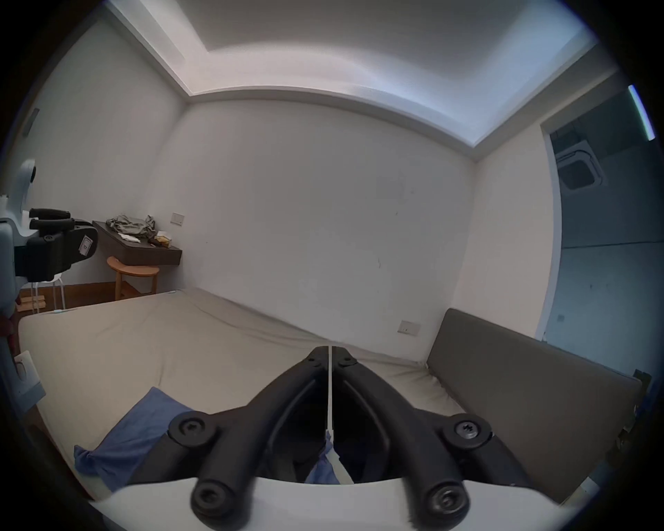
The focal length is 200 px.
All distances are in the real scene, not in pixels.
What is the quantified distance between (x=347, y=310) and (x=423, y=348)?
0.707m

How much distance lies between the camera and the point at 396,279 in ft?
4.571

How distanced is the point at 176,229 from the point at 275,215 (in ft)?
3.282

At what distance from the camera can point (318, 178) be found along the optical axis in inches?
55.02

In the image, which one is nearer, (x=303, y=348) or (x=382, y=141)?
(x=303, y=348)

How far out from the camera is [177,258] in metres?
1.390

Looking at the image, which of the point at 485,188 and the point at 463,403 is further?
the point at 485,188

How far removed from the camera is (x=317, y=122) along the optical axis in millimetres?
1391

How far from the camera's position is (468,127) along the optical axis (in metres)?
1.232

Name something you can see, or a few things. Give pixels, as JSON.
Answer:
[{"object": "shirt", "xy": [137, 430]}, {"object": "thin slit", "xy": [330, 354]}]

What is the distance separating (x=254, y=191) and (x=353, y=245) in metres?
0.885

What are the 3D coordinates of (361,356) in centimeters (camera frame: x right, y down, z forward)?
(20.2, 62.0, 124.1)

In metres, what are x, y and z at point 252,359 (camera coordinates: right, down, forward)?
(-0.379, 0.447, 0.822)

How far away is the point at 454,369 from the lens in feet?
3.206

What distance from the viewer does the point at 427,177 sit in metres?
1.380

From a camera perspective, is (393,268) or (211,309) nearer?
(211,309)

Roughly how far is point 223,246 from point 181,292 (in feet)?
1.632

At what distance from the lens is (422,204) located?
4.541 feet
